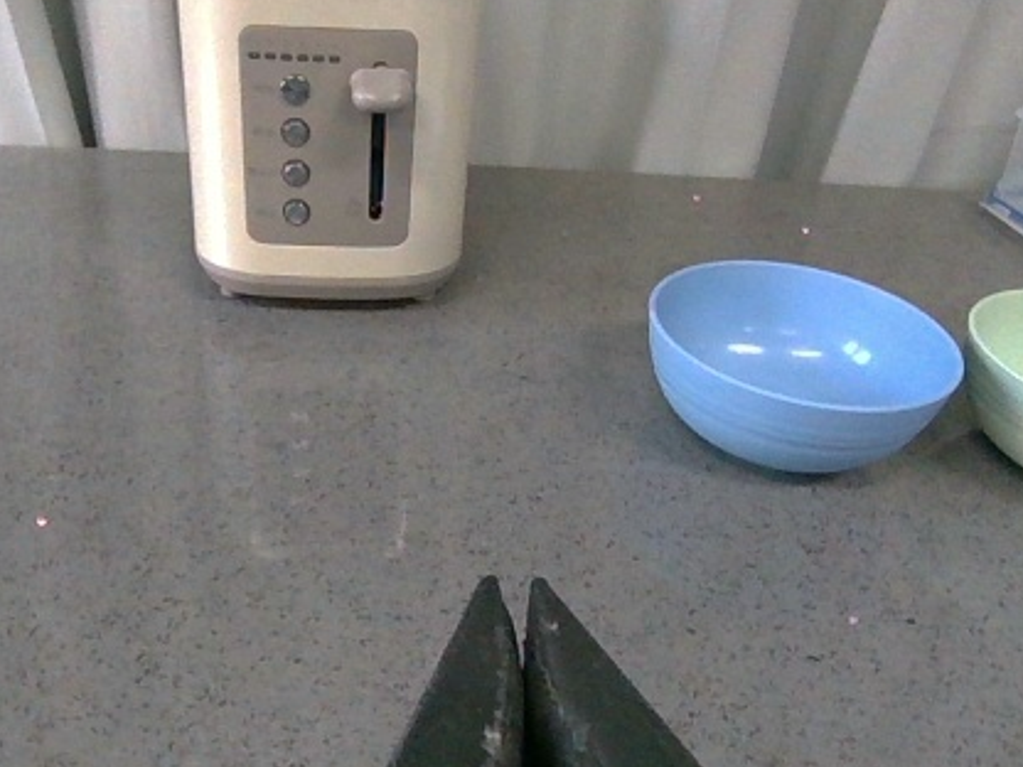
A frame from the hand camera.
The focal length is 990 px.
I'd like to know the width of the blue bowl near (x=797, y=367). 13.1 cm
